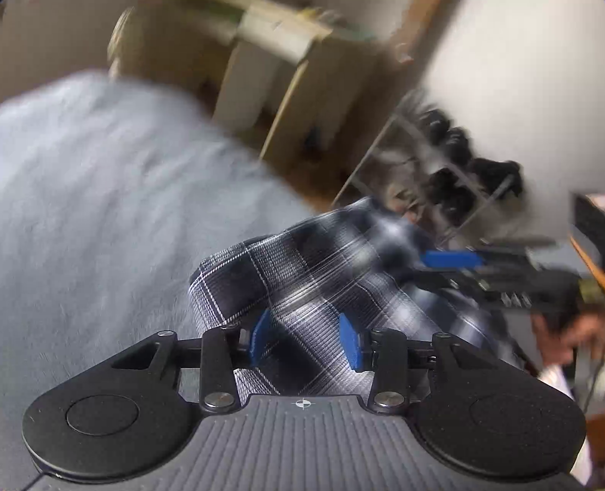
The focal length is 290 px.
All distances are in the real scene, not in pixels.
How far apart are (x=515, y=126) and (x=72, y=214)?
4.217 ft

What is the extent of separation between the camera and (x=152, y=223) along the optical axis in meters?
0.286

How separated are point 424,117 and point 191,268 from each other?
36.05 inches

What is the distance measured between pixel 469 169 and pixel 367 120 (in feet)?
1.457

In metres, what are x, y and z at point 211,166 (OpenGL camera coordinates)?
(-0.131, 0.114, -0.383)

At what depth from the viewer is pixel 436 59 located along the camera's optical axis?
842mm

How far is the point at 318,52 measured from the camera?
0.702 metres

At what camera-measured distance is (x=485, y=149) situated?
36.03 inches

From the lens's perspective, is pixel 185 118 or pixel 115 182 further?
pixel 185 118

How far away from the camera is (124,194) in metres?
0.290

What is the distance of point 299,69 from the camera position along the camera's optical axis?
0.738 m

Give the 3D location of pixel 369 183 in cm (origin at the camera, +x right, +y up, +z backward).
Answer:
(29.0, 27.1, -119.5)

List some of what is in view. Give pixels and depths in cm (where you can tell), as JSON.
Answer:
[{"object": "plaid cloth", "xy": [303, 280]}, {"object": "grey bed", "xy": [92, 197], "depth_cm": 26.6}, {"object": "wire rack", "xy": [437, 166]}]

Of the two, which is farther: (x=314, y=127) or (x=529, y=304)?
(x=314, y=127)

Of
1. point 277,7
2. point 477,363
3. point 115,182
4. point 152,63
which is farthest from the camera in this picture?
point 152,63

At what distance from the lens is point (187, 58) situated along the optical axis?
1.129 m

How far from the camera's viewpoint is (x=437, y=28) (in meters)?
0.763

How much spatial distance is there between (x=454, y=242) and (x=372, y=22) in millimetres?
1038
